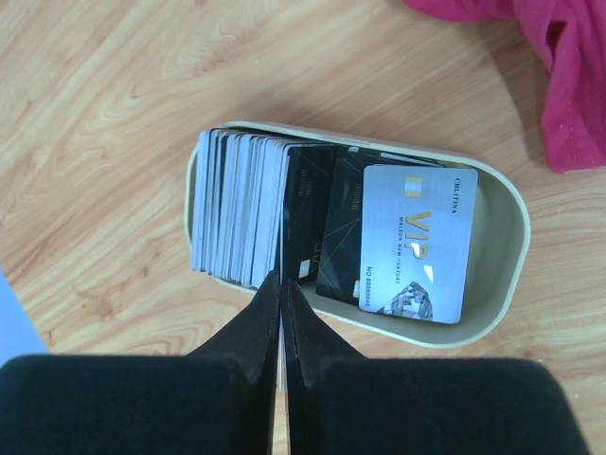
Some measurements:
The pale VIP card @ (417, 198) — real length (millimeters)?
About 84 millimeters, I think.

